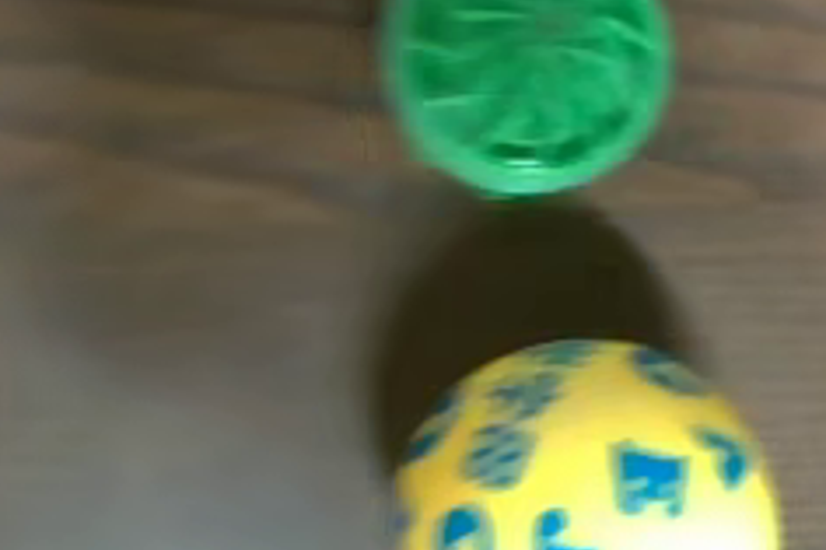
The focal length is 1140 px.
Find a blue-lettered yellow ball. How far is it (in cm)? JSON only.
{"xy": [586, 502], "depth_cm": 16.8}
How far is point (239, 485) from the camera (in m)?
0.220
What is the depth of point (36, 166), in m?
0.212
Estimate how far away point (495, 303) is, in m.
0.229
